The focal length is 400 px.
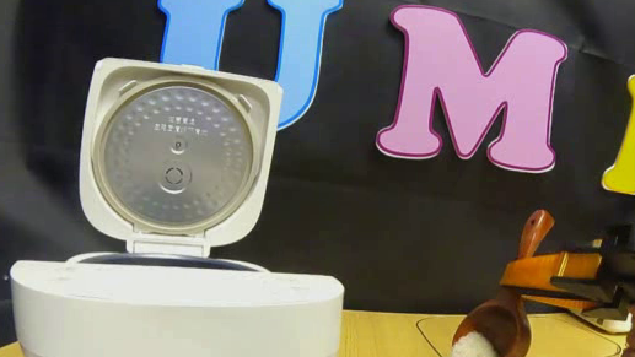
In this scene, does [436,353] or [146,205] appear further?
[436,353]

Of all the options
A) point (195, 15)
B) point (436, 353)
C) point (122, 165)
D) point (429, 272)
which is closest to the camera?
point (122, 165)

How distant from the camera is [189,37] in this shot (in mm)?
618

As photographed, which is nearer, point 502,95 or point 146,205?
point 146,205

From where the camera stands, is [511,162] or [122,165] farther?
[511,162]

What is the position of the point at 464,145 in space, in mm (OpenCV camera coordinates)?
(255, -68, 648)

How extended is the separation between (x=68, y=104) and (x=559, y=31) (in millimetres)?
956

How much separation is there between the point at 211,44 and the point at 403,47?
1.066 ft

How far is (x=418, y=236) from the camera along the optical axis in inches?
27.38

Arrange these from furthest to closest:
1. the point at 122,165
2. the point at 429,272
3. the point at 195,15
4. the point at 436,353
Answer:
the point at 429,272
the point at 195,15
the point at 436,353
the point at 122,165

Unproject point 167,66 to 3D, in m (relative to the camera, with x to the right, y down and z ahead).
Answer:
(-0.172, -0.147, 0.414)

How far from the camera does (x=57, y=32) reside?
606 millimetres

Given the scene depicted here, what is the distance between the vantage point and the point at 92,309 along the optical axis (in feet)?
0.549

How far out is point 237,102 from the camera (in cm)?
46.7

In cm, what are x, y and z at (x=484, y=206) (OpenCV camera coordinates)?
(31.1, 5.7, 68.5)

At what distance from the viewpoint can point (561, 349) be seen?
532 millimetres

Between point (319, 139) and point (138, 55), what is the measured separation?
1.212ft

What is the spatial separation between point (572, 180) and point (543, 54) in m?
0.285

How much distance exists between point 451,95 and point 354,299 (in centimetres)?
46.5

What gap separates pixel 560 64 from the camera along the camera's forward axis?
0.621 m

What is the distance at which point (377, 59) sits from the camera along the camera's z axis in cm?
63.3

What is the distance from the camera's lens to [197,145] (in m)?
0.460

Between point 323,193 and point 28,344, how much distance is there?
547 mm
